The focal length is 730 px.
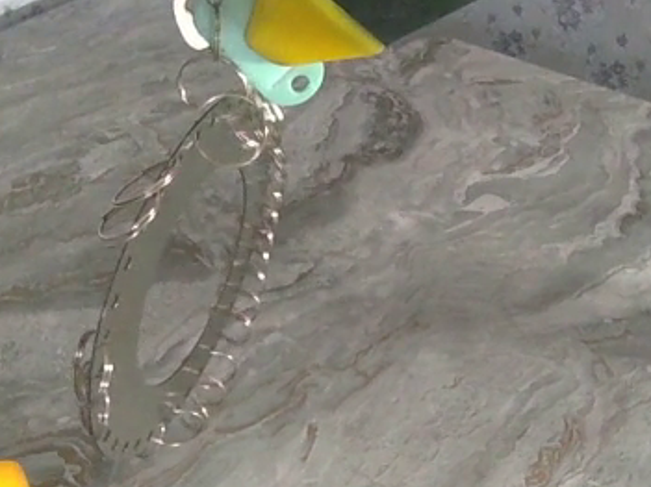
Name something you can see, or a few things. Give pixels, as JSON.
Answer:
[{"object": "keyring", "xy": [180, 282]}]

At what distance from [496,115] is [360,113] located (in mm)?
119

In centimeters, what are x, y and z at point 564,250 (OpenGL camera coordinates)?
(16.7, -0.5, -49.6)

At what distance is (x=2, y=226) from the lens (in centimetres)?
50.6

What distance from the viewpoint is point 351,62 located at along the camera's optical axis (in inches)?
27.04

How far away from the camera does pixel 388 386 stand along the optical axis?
411 mm

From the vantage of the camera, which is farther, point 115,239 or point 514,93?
point 514,93

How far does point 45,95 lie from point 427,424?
17.26 inches

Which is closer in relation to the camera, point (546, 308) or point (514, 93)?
point (546, 308)

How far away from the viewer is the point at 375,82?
66.2 cm

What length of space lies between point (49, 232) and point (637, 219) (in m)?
0.417

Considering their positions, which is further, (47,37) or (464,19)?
(464,19)

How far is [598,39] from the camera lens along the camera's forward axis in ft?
2.392

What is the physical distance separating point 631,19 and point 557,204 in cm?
28.6

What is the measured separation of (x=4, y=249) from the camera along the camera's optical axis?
1.608ft

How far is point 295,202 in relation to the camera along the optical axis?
53.2cm

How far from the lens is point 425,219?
1.703 ft

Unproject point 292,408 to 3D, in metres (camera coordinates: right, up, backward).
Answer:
(-0.017, -0.090, -0.400)
